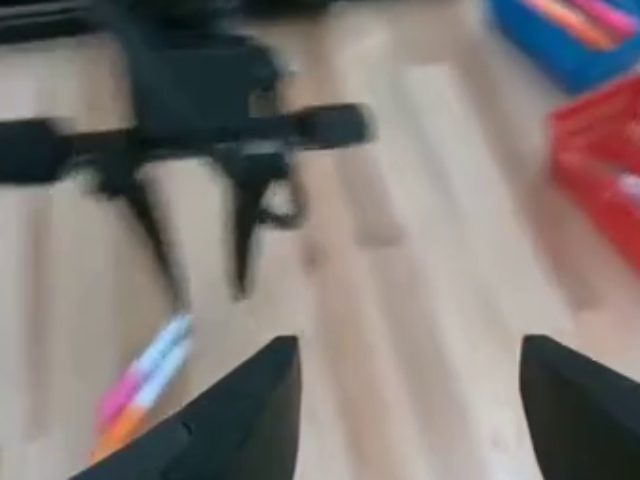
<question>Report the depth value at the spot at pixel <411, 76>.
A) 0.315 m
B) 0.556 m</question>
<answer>B)</answer>
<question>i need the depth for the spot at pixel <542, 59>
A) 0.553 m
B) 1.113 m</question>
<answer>A)</answer>
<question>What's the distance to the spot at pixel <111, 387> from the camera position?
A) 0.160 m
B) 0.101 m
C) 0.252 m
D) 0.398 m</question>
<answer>D)</answer>
